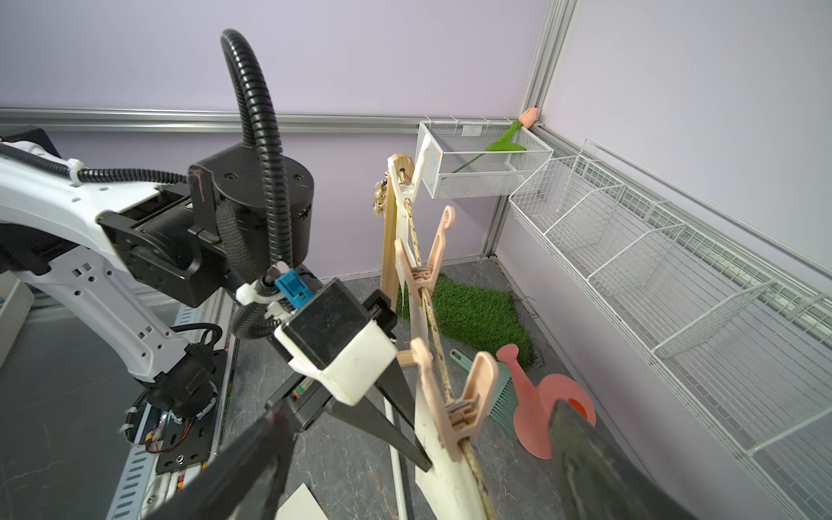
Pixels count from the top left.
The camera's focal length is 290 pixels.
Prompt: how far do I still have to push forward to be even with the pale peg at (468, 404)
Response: Roughly 32 mm

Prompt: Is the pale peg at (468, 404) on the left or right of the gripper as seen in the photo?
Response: Right

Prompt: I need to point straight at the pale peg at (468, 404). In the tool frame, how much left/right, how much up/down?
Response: Right: 23 mm / down: 34 mm

